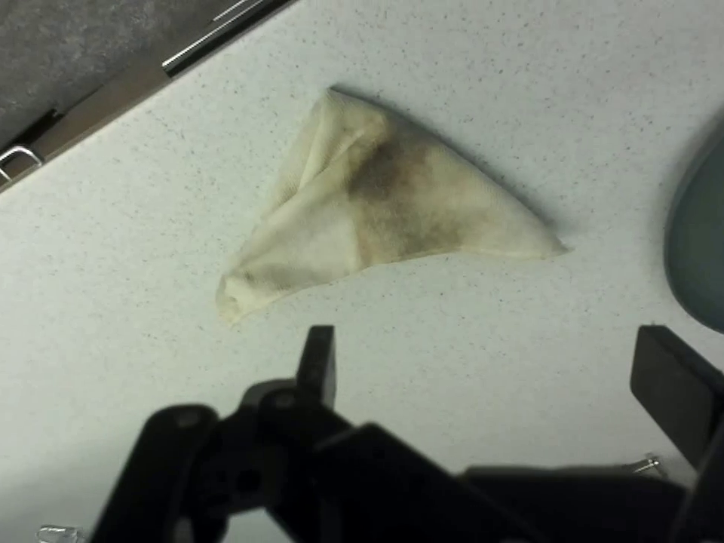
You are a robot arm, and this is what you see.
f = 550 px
1. Let me know the depth of the towel at (403, 204). Measure in cm. Round it.
It's roughly 40 centimetres from the lens.
2. Of pixel (459, 121) and pixel (83, 506), is the latter farther from the camera?
Yep
3. Is pixel (48, 313) or pixel (378, 81) the nearer one?
Pixel (378, 81) sits closer.
4. Compare the depth of pixel (357, 83) and pixel (559, 381). Which is farther?
Pixel (559, 381) sits farther back.
5. Looking at this photo, what's the depth of pixel (231, 154) in cm? Round it.
Estimated at 39 centimetres.
6. Pixel (83, 506) to the towel at (403, 204), how far in cm? Round it.
approx 57 centimetres
7. If I drew a straight line from pixel (378, 81) to pixel (48, 313), how long would it be in cm? Round it.
Somewhere around 35 centimetres.
